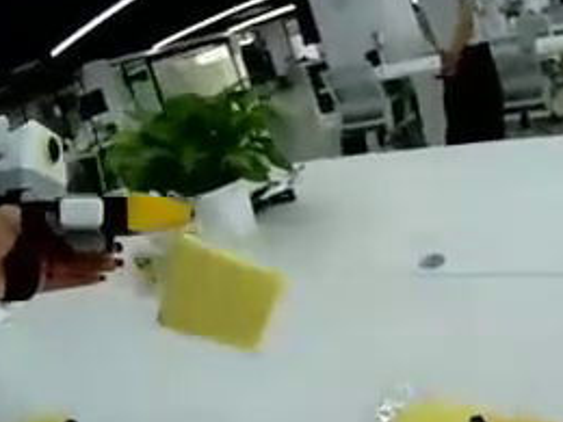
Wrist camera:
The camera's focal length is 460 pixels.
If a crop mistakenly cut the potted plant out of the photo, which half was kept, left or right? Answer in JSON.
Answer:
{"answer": "right"}
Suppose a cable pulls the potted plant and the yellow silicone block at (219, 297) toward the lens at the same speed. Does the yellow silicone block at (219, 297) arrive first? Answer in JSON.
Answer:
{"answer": "yes"}
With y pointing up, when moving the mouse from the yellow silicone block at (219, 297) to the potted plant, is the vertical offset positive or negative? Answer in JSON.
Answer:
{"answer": "positive"}
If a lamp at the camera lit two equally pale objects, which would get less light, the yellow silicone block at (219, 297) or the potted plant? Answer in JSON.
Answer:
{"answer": "the potted plant"}
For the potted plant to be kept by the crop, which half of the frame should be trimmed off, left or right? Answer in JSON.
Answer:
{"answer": "right"}
